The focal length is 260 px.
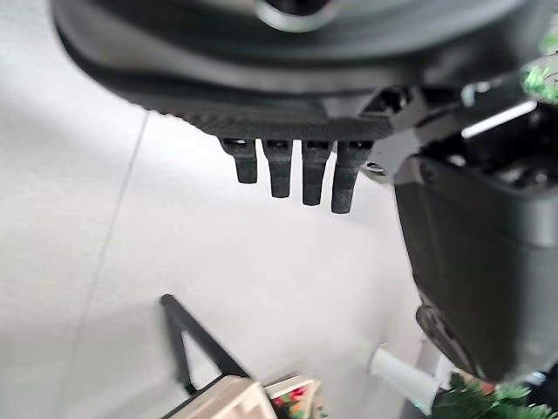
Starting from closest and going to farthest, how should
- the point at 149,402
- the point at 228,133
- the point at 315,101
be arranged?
the point at 315,101, the point at 228,133, the point at 149,402

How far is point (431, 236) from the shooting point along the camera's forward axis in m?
0.08

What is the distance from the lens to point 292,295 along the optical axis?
109.2cm

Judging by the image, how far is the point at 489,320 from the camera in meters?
0.07

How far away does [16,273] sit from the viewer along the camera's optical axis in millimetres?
481

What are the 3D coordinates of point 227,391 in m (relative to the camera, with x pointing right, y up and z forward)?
(-0.102, -0.278, 0.417)

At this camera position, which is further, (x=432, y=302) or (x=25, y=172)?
(x=25, y=172)

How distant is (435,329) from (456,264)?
3.4cm

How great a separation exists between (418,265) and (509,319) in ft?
0.09

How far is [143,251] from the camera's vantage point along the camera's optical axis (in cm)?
63.4

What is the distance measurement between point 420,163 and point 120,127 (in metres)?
0.64

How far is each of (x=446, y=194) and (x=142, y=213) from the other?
671mm

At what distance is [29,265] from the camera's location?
1.616ft

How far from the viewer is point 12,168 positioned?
44.9 cm

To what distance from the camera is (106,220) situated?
568mm

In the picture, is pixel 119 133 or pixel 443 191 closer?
pixel 443 191

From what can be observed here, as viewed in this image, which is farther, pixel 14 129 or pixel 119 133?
pixel 119 133

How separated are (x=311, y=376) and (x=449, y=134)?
4.910 ft

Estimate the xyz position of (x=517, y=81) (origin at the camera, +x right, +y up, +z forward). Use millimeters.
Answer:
(44, 26, 51)

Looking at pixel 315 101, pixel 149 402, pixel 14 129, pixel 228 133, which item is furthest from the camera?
pixel 149 402

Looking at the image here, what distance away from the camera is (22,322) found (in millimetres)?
498

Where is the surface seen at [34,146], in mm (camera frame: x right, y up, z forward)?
(-453, 123, 462)

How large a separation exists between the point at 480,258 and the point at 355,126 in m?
0.05
